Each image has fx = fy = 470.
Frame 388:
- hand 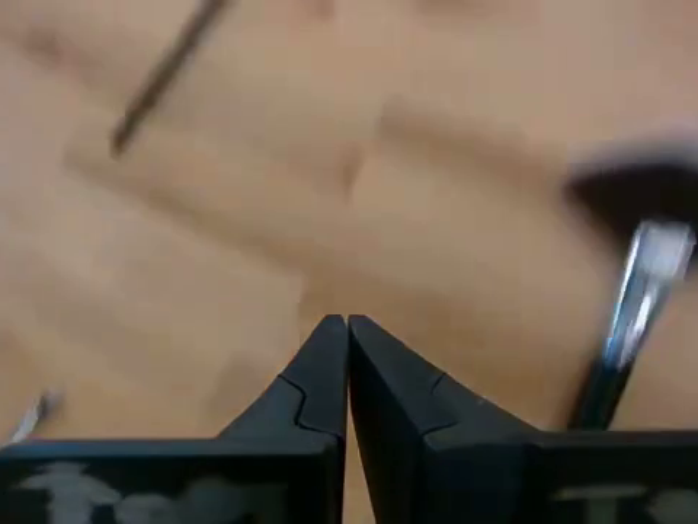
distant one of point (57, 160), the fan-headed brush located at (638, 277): point (57, 160)
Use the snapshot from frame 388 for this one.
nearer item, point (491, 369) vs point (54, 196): point (491, 369)
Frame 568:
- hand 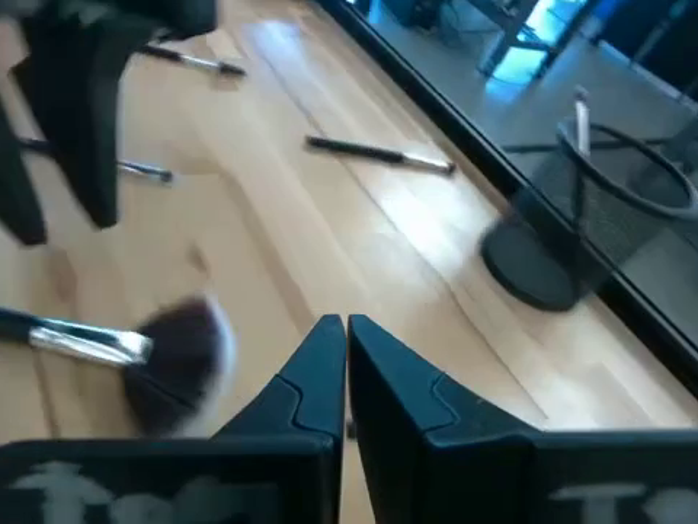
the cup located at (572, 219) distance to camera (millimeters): 294
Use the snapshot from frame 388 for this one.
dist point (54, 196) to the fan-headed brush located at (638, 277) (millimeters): 268
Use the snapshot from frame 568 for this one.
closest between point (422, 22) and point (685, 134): point (685, 134)
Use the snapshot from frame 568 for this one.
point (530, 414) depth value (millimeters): 267
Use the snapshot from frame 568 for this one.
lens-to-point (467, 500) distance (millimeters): 50
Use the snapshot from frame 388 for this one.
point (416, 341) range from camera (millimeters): 197
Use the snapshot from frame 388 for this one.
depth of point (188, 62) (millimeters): 226
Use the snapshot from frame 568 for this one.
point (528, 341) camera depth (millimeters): 306
